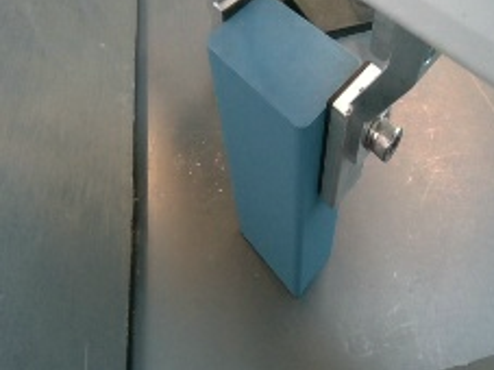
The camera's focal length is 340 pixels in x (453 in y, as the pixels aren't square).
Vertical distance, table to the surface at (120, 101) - 1.8 centimetres.
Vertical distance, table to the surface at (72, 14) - 4.4 centimetres.
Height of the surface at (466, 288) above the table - 0.0 centimetres.
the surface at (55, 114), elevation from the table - 4.4 centimetres.
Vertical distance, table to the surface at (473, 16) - 13.7 centimetres.
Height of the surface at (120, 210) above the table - 1.6 centimetres.
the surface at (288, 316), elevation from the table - 0.0 centimetres.
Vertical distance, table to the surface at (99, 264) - 2.3 centimetres.
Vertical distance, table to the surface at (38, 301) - 4.0 centimetres.
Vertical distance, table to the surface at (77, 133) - 3.5 centimetres.
